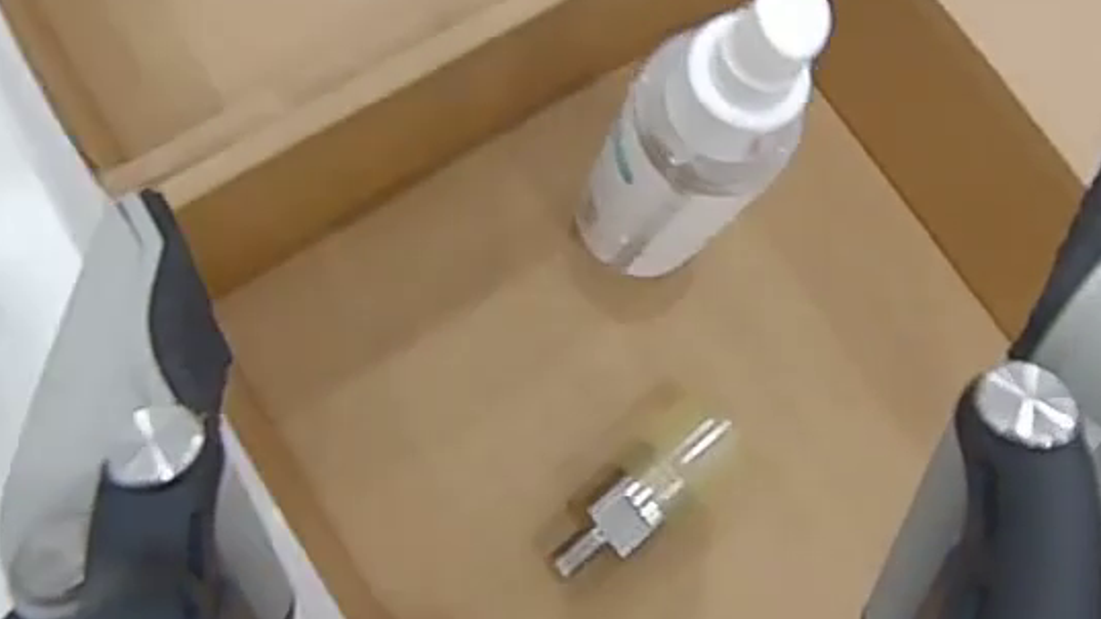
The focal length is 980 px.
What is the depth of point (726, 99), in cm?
19.9
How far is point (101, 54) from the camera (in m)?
0.296
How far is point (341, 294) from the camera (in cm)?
28.8
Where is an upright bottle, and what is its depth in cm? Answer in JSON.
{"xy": [700, 138], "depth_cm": 20.9}
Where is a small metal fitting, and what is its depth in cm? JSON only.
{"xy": [640, 511], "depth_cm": 26.1}
